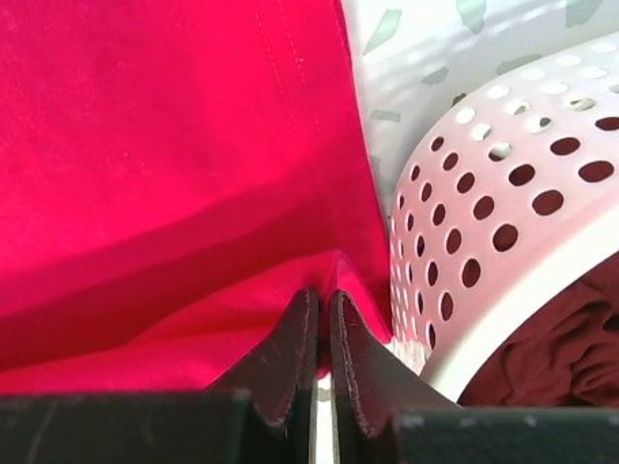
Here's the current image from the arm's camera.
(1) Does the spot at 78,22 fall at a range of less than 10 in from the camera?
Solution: Yes.
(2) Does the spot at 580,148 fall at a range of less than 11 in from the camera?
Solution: Yes.
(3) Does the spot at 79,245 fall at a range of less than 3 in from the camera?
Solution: No.
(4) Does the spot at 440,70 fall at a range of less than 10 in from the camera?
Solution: Yes.
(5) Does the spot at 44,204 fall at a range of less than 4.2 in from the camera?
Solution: No.
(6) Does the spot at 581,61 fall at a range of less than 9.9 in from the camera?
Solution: Yes.
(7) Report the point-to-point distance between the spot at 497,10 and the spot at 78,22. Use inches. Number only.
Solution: 4.5
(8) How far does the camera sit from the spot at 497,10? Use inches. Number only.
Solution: 6.2
